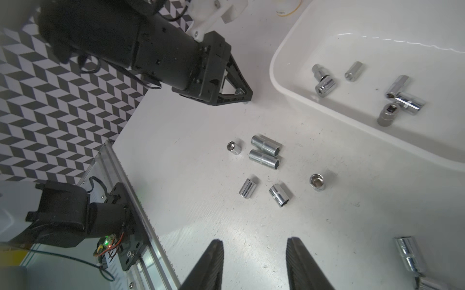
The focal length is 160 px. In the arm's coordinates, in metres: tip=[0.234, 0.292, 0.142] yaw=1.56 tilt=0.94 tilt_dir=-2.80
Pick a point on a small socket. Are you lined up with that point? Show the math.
Small socket: at (354, 71)
Where the gripper would land if lowered vertically: (289, 232)
Error right in the picture ≈ 0.109 m
Error up in the picture ≈ 0.186 m
Picture right, in the arm's axes = (cos(yaw), sin(yaw)) = (cos(1.56), sin(1.56)) = (0.011, 1.000)
Picture up, in the arm's axes = (-sin(yaw), cos(yaw)) = (-1.000, 0.011)
Move = error right · picture right + error up · picture up = 0.109 · (0.011, 1.000) + 0.186 · (-1.000, 0.011) = (-0.185, 0.111) m
Target = tip + move = (0.234, 0.292) + (-0.185, 0.111) = (0.049, 0.403) m
Length of the move = √((-0.185)² + 0.111²) = 0.216 m
Lined up (within 0.02 m)? 0.216 ≥ 0.02, so no
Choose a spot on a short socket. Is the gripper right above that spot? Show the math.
Short socket: at (390, 112)
Where the gripper would land if lowered vertically: (289, 232)
Error right in the picture ≈ 0.128 m
Error up in the picture ≈ 0.118 m
Picture right, in the arm's axes = (cos(yaw), sin(yaw)) = (cos(1.56), sin(1.56)) = (0.011, 1.000)
Picture up, in the arm's axes = (-sin(yaw), cos(yaw)) = (-1.000, 0.011)
Move = error right · picture right + error up · picture up = 0.128 · (0.011, 1.000) + 0.118 · (-1.000, 0.011) = (-0.117, 0.129) m
Target = tip + move = (0.234, 0.292) + (-0.117, 0.129) = (0.117, 0.421) m
Length of the move = √((-0.117)² + 0.129²) = 0.174 m
Lined up (within 0.02 m)? 0.174 ≥ 0.02, so no
